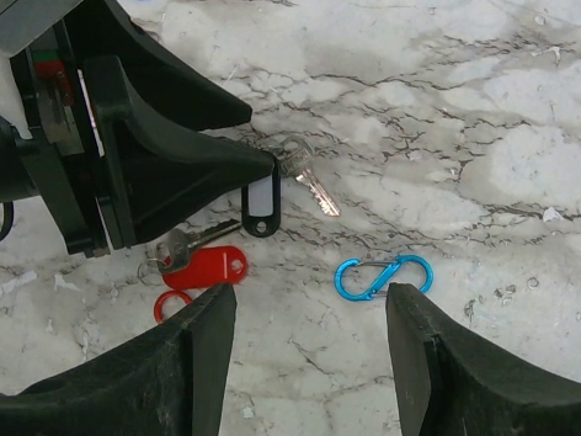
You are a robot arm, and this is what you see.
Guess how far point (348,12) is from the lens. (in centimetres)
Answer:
28.0
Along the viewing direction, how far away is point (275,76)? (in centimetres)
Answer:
28.3
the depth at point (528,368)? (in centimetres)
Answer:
7.8
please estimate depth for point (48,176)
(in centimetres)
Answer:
16.7
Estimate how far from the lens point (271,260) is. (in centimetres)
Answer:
27.0
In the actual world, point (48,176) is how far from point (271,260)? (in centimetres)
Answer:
12.9
